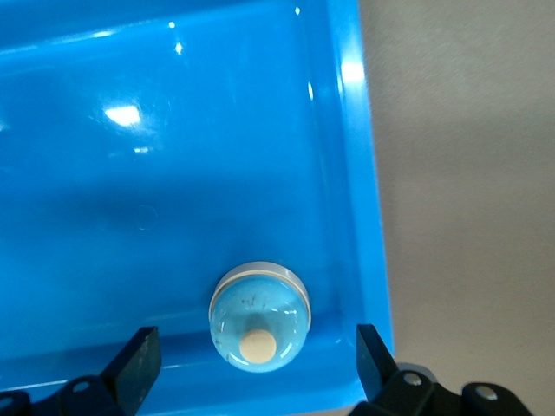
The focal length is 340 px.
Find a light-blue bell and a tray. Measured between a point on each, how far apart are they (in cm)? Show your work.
Light-blue bell: pixel (260, 314), depth ≈ 18.3 cm
Tray: pixel (368, 172), depth ≈ 17.2 cm
Gap in the image plane ≈ 9.4 cm
Depth gap = 18.3 - 17.2 = 1.1 cm
Straight-line distance = √(gap in the image plane² + depth gap²) = √(9.4² + 1.1²) = 9.5 cm
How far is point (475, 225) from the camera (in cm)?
21.0
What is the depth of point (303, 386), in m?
0.21
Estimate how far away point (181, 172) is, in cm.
20.2
